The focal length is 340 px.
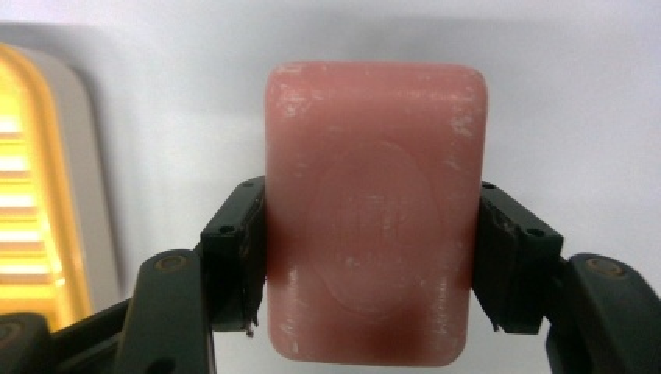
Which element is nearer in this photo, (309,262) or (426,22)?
(309,262)

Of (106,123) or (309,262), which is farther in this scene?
(106,123)

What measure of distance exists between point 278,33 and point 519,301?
132mm

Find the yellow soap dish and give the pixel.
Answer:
[30,187]

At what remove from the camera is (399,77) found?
2.93 inches

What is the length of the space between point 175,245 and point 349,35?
0.129 metres

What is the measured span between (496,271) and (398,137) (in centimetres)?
3.7

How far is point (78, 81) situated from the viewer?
0.147 m

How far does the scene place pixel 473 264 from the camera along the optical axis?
8.4 centimetres

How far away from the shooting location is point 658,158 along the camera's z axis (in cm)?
15.4

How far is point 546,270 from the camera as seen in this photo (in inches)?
2.69

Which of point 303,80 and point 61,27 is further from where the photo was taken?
point 61,27

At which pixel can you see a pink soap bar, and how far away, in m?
(376, 217), 0.077 m

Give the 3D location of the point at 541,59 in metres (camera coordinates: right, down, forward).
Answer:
(0.092, -0.055, 0.146)

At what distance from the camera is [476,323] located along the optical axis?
0.572ft

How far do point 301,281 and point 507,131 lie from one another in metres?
0.122

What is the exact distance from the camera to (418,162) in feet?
0.244

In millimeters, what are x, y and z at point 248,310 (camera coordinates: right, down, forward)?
(-18, 27, 74)

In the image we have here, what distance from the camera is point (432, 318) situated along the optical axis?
0.266 feet
